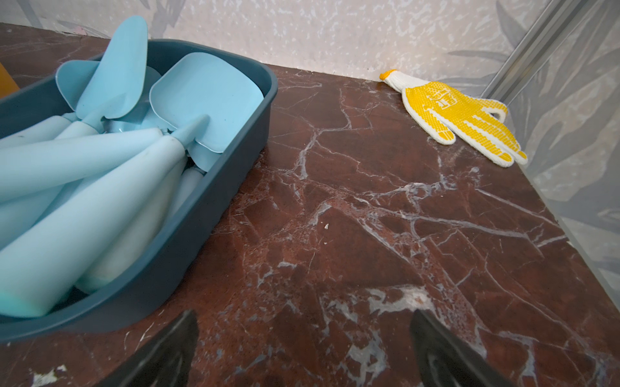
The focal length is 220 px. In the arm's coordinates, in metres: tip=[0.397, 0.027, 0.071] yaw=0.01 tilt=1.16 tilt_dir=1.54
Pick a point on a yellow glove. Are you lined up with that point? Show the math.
Yellow glove: at (446, 112)
Going straight down, the gripper lands at: (295, 341)
Gap right in the image ≈ 0.215 m
Gap up in the image ≈ 0.274 m
Image right, in the arm's axes = (cos(yaw), sin(yaw)) = (cos(0.01), sin(0.01)) = (1.000, 0.010)
Image up, in the arm's axes = (-sin(yaw), cos(yaw)) = (-0.010, 1.000)
Move = gap right × image right + gap up × image up = 0.215 × (1.000, 0.010) + 0.274 × (-0.010, 1.000) = (0.212, 0.276) m
New position = tip + move = (0.397, 0.027) + (0.212, 0.276) = (0.609, 0.303) m
Length of the move = √(0.212² + 0.276²) = 0.348 m
Lined up (within 0.02 m)? 0.348 ≥ 0.02, so no
